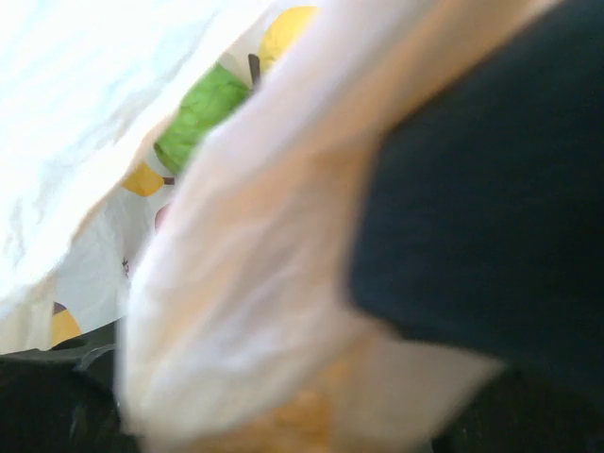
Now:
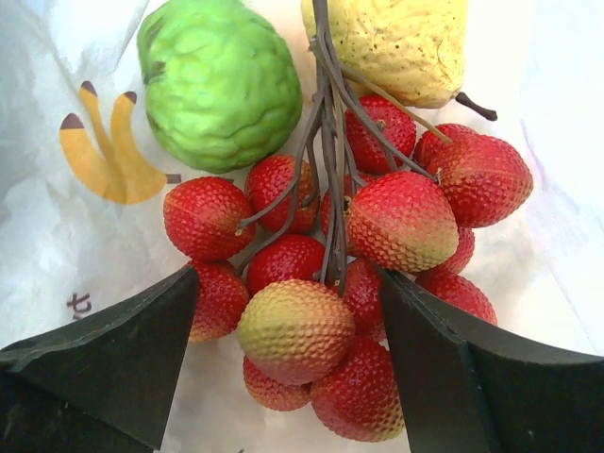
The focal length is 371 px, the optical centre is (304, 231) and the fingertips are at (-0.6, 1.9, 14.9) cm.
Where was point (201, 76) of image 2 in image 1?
[193, 121]
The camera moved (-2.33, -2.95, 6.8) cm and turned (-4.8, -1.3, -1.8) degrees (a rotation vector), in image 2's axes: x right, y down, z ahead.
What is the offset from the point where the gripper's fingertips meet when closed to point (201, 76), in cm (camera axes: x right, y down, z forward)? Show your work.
Same point in image 1: (193, 121)
Lens distortion: small
Corrected for the turn = (193, 121) rotated by (4.8, 1.3, 1.8) degrees = (203, 84)
Disparity in y = 84 - 76 = 8 px, too small to triangulate
Depth by eye ≈ 14.0 cm
Right of the camera = (x - centre x) · depth / focal length = (201 - 304) · 14.0 / 371 = -3.9 cm
Down from the camera = (y - centre y) · depth / focal length = (76 - 231) · 14.0 / 371 = -5.8 cm
Offset = (right, down, depth) - fingertips = (-3.9, -5.8, 14.0) - (-0.6, 1.9, 14.9) = (-3.3, -7.7, -0.9) cm
Between the fingers? no
